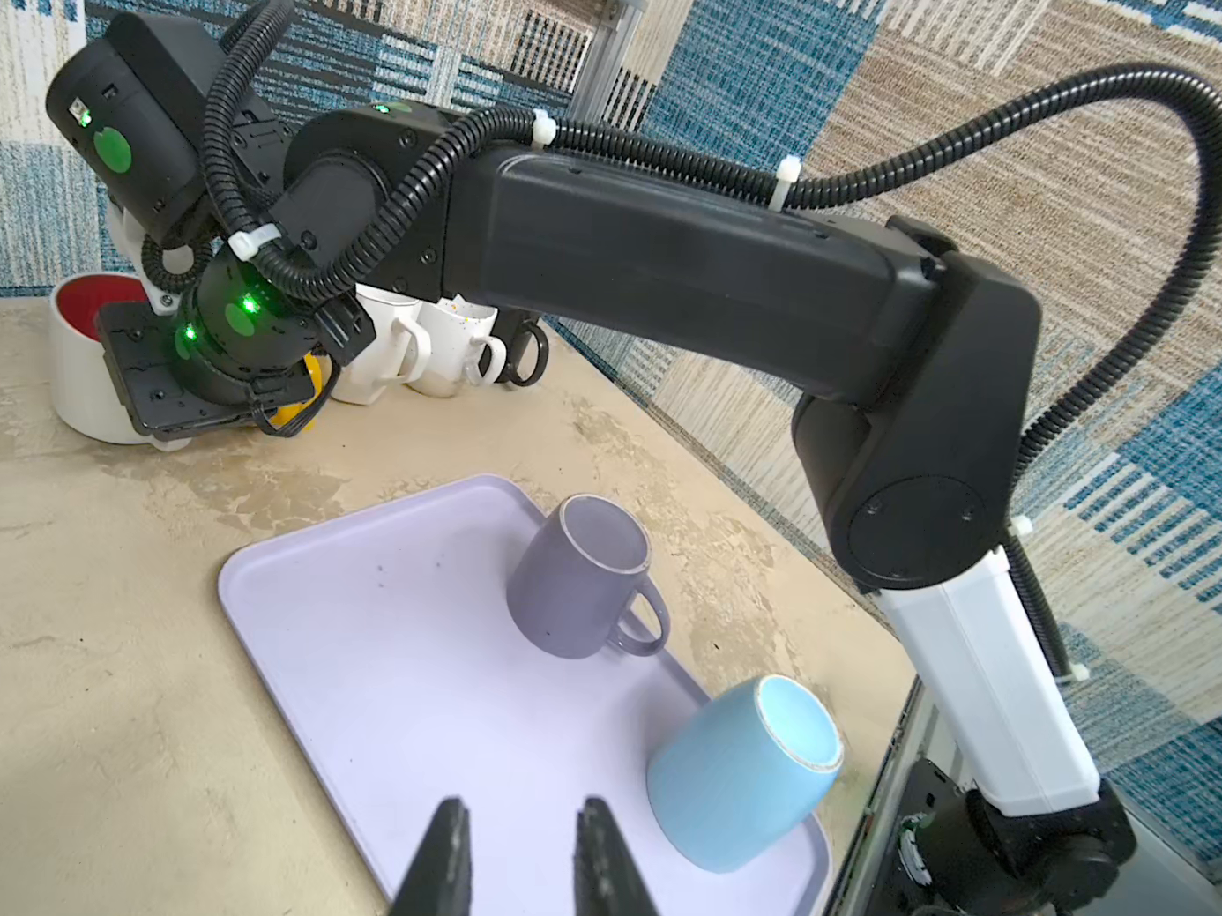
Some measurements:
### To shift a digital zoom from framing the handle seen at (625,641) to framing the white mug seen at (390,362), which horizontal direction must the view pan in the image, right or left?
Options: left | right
left

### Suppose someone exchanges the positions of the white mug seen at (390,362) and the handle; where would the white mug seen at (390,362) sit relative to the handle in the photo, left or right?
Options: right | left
right

